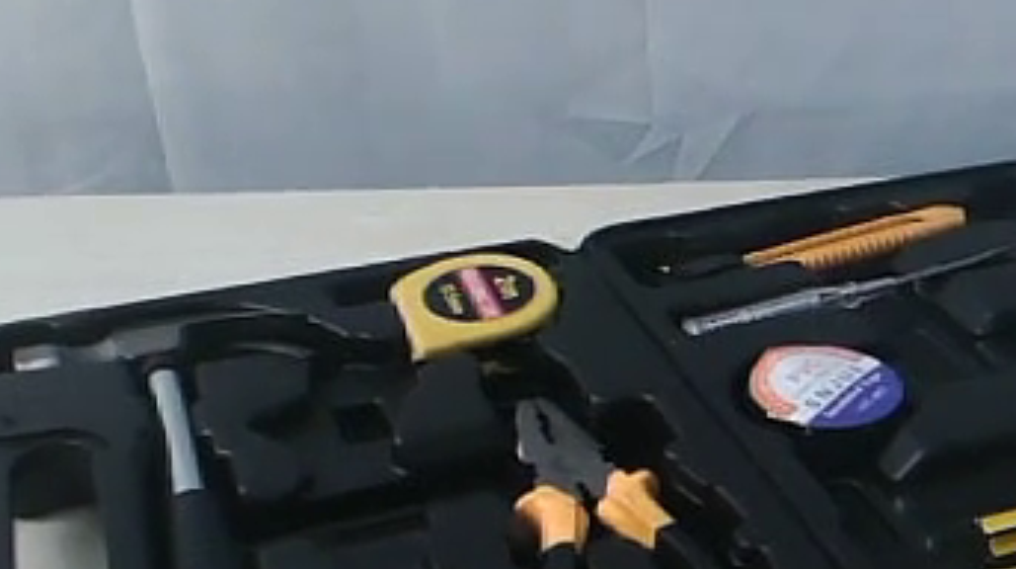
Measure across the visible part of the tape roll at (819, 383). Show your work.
True span ≈ 5.0 cm
Edge pixels: (747, 389), (904, 389)
Span in the image = 904 - 747 = 157 px
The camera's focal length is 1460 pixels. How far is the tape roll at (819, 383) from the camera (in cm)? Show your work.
Depth = focal length × true span / span in the image = 1460 × 5.0 / 157 = 46.5 cm
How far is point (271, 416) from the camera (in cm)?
46.7
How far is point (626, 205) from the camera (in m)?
0.657
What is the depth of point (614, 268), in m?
0.549
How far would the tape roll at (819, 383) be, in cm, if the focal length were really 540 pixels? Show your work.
Depth = focal length × true span / span in the image = 540 × 5.0 / 157 = 17.2 cm
